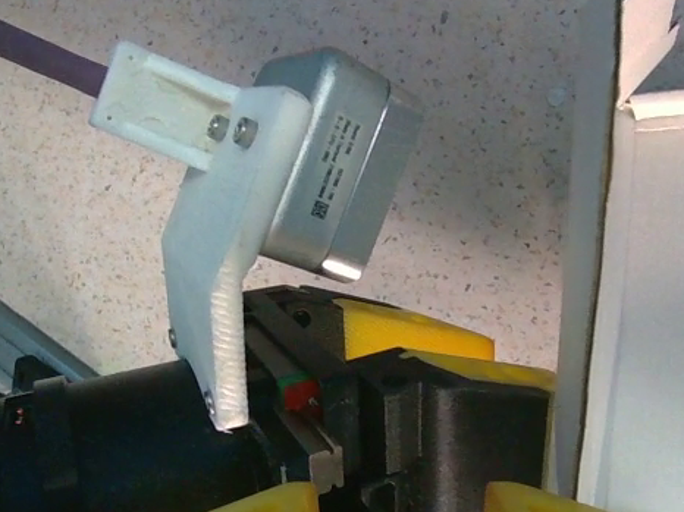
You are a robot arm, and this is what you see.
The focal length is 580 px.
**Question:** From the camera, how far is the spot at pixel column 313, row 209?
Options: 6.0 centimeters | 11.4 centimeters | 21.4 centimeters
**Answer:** 11.4 centimeters

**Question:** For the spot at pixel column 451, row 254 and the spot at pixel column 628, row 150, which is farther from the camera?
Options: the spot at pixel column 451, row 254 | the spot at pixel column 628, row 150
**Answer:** the spot at pixel column 451, row 254

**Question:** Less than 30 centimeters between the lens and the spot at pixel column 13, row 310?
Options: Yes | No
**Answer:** No

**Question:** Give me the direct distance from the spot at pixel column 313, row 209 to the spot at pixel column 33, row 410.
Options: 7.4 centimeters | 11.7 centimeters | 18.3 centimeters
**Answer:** 7.4 centimeters

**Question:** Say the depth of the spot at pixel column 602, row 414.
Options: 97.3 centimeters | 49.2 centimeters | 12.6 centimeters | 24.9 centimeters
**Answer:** 24.9 centimeters

